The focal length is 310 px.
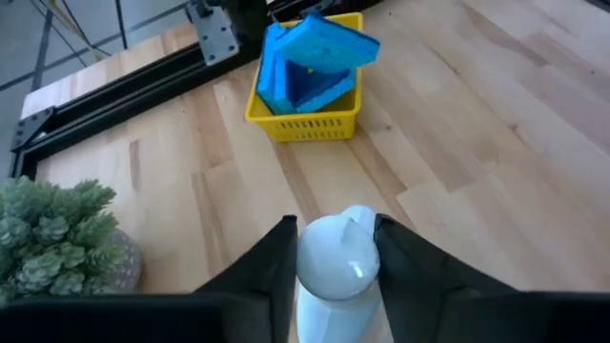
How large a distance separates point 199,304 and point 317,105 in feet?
0.925

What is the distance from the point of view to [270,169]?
347mm

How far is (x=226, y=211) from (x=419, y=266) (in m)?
0.286

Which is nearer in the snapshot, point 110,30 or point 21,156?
point 21,156

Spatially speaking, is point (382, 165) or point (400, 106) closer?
point (382, 165)

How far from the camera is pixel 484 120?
1.040 feet

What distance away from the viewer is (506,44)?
363 mm

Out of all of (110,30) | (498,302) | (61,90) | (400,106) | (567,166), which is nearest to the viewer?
(498,302)

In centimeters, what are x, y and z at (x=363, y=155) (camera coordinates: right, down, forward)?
(5.9, -2.0, 32.8)

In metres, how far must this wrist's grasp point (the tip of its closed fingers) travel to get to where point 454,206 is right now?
0.209

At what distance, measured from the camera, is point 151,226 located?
344 mm

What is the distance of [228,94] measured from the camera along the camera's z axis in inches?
16.91

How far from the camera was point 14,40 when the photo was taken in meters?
2.904

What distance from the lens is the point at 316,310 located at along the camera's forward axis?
0.109 m

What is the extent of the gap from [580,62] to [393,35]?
209 mm

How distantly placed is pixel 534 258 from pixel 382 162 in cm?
15.1

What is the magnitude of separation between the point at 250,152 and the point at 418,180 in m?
0.191

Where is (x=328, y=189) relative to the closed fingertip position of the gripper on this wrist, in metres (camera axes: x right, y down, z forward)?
(0.011, -0.004, 0.208)

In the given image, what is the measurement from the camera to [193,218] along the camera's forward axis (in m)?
0.336

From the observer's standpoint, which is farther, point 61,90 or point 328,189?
point 61,90

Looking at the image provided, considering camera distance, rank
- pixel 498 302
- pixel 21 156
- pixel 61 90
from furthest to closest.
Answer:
pixel 61 90
pixel 21 156
pixel 498 302

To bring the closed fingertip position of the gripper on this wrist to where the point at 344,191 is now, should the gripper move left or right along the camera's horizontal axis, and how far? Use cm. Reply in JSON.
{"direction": "right", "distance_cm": 2.7}

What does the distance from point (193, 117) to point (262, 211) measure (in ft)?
0.620

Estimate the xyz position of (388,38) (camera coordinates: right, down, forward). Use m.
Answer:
(0.109, -0.183, 0.415)

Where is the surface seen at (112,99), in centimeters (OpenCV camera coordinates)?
(-30.3, -11.6, 47.4)

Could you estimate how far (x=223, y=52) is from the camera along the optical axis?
443 millimetres

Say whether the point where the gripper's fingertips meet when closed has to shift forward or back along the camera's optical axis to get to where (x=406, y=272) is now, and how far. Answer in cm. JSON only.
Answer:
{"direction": "back", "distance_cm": 3.4}
